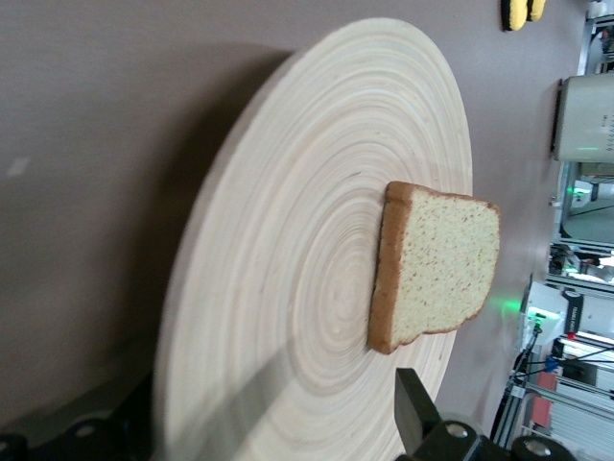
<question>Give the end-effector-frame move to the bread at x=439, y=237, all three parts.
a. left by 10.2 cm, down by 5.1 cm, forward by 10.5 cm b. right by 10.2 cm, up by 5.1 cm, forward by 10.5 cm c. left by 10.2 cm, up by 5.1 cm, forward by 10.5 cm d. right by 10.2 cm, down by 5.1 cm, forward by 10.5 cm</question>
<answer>b. right by 10.2 cm, up by 5.1 cm, forward by 10.5 cm</answer>
